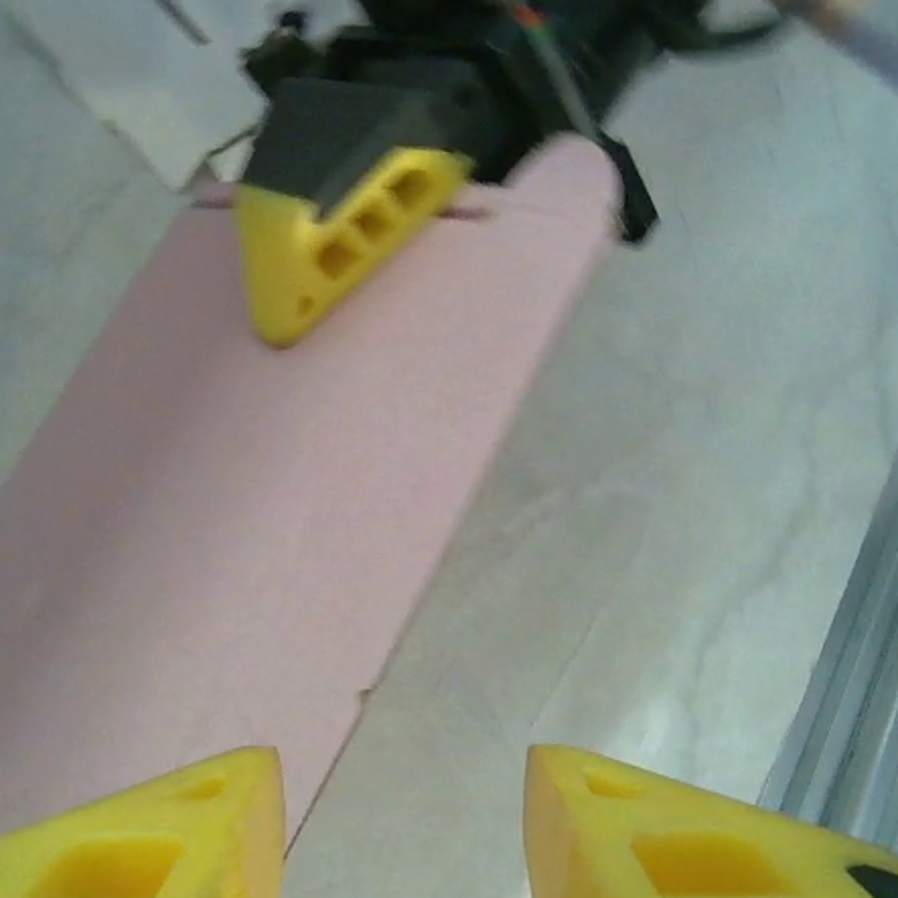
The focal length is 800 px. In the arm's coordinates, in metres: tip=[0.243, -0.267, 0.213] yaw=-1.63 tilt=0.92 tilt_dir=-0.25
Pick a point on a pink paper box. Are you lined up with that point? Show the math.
Pink paper box: pixel (199, 562)
Going straight down, the gripper lands at: (260, 840)
Offset right in the image ≈ -0.027 m
Offset up in the image ≈ 0.053 m
Image right, in the arm's axes = (cos(yaw), sin(yaw)) = (cos(-1.63), sin(-1.63)) = (-0.059, -0.998)
Image up, in the arm's axes = (-sin(yaw), cos(yaw)) = (0.998, -0.059)
Move = offset right * image right + offset up * image up = -0.027 * (-0.059, -0.998) + 0.053 * (0.998, -0.059) = (0.054, 0.024) m
New position = tip + move = (0.243, -0.267) + (0.054, 0.024) = (0.297, -0.243) m
Length of the move = sqrt(0.054^2 + 0.024^2) = 0.059 m
Lined up (within 0.02 m)? 0.059 >= 0.02, so no
